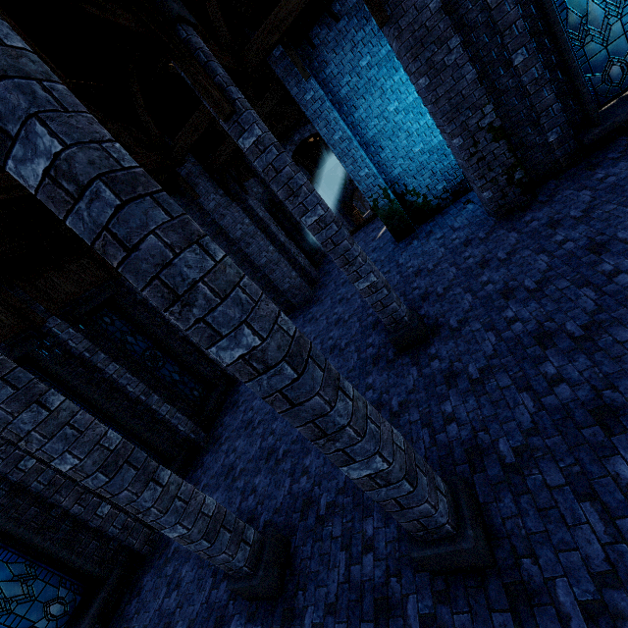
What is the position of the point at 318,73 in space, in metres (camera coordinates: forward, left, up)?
(10.10, -0.14, 7.75)

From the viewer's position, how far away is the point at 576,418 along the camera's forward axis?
12.1 ft

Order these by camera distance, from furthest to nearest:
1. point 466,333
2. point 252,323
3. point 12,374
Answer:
point 466,333 > point 12,374 > point 252,323

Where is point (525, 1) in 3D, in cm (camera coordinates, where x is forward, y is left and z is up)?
(654, -440, 651)

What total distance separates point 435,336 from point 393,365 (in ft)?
3.46

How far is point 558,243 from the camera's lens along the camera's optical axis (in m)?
6.12

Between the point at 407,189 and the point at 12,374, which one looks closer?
the point at 12,374

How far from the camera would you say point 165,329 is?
11562mm

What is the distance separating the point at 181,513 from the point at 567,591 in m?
4.19

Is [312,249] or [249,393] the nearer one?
[249,393]

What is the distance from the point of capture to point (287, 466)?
6.62 metres

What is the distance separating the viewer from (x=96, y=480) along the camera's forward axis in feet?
12.2

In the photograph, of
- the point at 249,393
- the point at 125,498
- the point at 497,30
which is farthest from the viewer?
the point at 249,393

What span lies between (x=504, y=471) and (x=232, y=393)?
10124 millimetres

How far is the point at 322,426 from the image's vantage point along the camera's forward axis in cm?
263

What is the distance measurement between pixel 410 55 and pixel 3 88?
7.82m

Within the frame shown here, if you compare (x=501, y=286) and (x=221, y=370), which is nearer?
(x=501, y=286)

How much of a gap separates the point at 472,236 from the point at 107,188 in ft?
29.2

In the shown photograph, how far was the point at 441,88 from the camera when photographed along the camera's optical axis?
279 inches

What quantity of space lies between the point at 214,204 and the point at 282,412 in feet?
38.8

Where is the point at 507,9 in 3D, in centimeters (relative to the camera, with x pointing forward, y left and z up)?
(659, -407, 639)

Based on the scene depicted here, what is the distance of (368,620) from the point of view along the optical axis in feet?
11.8

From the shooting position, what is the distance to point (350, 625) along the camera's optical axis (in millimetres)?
3676
